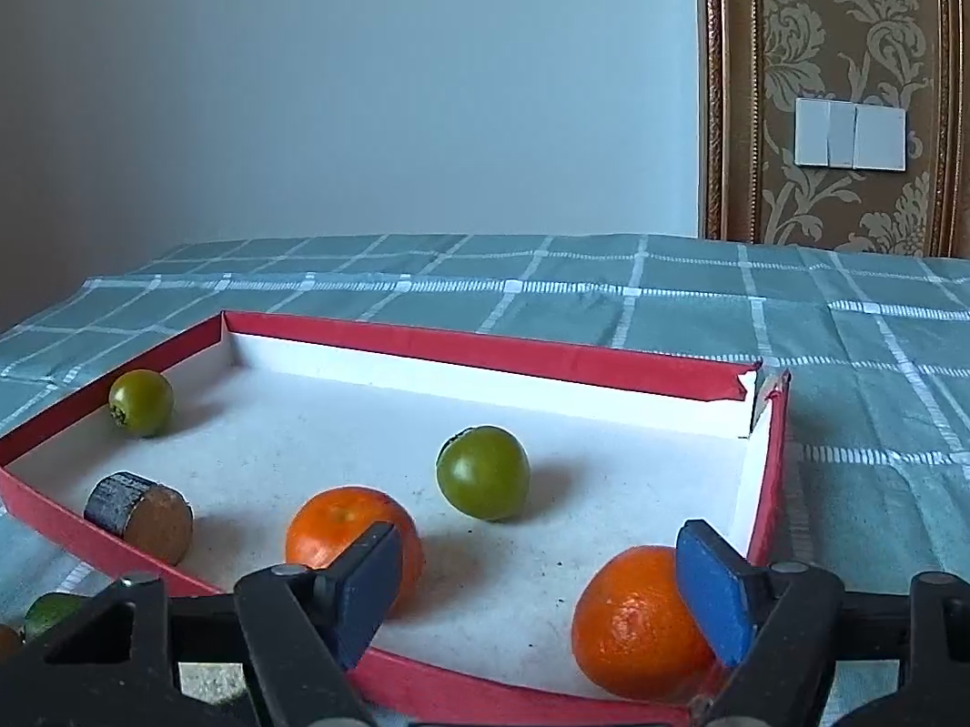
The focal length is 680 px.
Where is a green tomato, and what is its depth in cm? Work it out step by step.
Pixel: (483, 474)
Edge pixels: (483, 426), (483, 520)
Size in pixels = 520 − 426 = 94 px
Physical size ≈ 3.5 cm
Distance = focal length × physical size ÷ size in pixels = 680 × 3.5 ÷ 94 = 25.3 cm
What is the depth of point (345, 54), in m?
0.80
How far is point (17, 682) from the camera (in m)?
0.05
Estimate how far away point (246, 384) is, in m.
0.37
